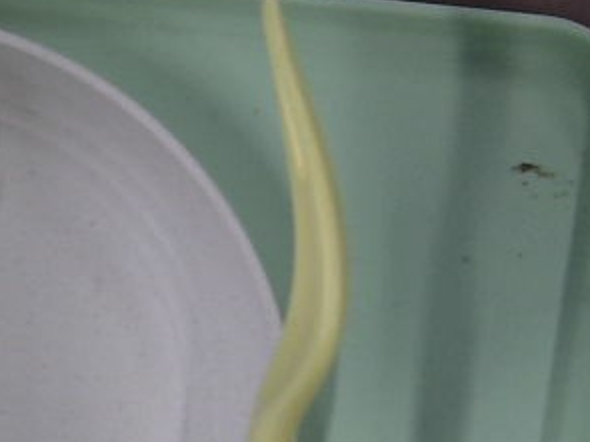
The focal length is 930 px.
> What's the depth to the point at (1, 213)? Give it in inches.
9.4 in
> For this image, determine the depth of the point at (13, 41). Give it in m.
0.222 m
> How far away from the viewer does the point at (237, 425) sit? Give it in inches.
9.5 in
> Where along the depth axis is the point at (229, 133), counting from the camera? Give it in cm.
25.2 cm
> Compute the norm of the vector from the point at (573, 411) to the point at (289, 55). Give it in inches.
5.1 in
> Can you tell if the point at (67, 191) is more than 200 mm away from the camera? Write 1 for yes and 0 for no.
1
